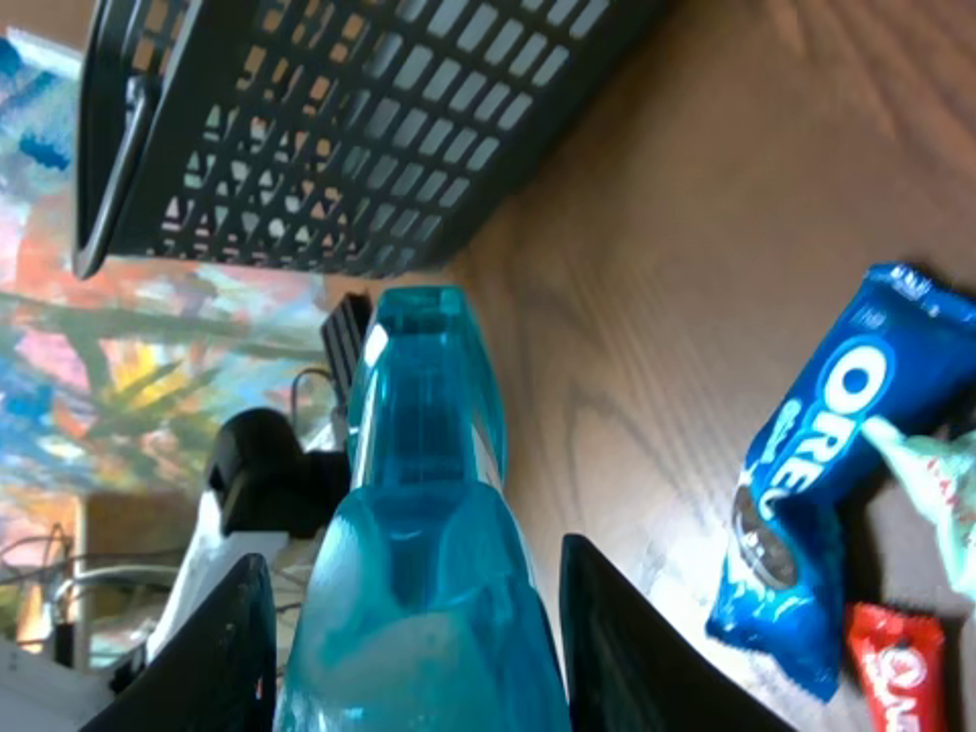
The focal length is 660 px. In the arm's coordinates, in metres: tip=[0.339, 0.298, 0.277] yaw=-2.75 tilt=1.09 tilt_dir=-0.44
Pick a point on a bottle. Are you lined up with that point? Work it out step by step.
Bottle: pixel (421, 653)
Where the gripper would land if it went straight down: (947, 582)
Error right in the picture ≈ 0.022 m, after correcting for the viewing angle (in raw pixels, the point is left of the landing spot)
Error up in the picture ≈ -0.004 m
Picture right, in the arm's axes = (cos(yaw), sin(yaw)) = (cos(-2.75), sin(-2.75)) = (-0.924, -0.382)
Picture up, in the arm's axes = (-sin(yaw), cos(yaw)) = (0.382, -0.924)
Move = error right · picture right + error up · picture up = 0.022 · (-0.924, -0.382) + (-0.004) · (0.382, -0.924) = (-0.022, -0.005) m
New position = tip + move = (0.339, 0.298) + (-0.022, -0.005) = (0.317, 0.293) m
Distance to move = √((-0.022)² + (-0.005)²) = 0.023 m
Lined up (within 0.02 m)? 0.023 ≥ 0.02, so no
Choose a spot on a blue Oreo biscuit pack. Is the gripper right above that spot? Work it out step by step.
Blue Oreo biscuit pack: pixel (920, 342)
Where the gripper would land if it went straight down: (947, 582)
Error right in the picture ≈ 0.009 m, after correcting for the viewing angle (in raw pixels, the point is left of the landing spot)
Error up in the picture ≈ 0.092 m
Picture right, in the arm's axes = (cos(yaw), sin(yaw)) = (cos(-2.75), sin(-2.75)) = (-0.924, -0.382)
Picture up, in the arm's axes = (-sin(yaw), cos(yaw)) = (0.382, -0.924)
Move = error right · picture right + error up · picture up = 0.009 · (-0.924, -0.382) + 0.092 · (0.382, -0.924) = (0.027, -0.088) m
New position = tip + move = (0.339, 0.298) + (0.027, -0.088) = (0.366, 0.210) m
Distance to move = √(0.027² + (-0.088)²) = 0.092 m
Lined up (within 0.02 m)? 0.092 ≥ 0.02, so no
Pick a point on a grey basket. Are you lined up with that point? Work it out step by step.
Grey basket: pixel (314, 133)
Where the gripper would land if it went straight down: (947, 582)
Error right in the picture ≈ -0.222 m
Error up in the picture ≈ 0.252 m
Picture right, in the arm's axes = (cos(yaw), sin(yaw)) = (cos(-2.75), sin(-2.75)) = (-0.924, -0.382)
Picture up, in the arm's axes = (-sin(yaw), cos(yaw)) = (0.382, -0.924)
Move = error right · picture right + error up · picture up = -0.222 · (-0.924, -0.382) + 0.252 · (0.382, -0.924) = (0.301, -0.148) m
New position = tip + move = (0.339, 0.298) + (0.301, -0.148) = (0.640, 0.150) m
Distance to move = √(0.301² + (-0.148)²) = 0.335 m
Lined up (within 0.02 m)? 0.335 ≥ 0.02, so no
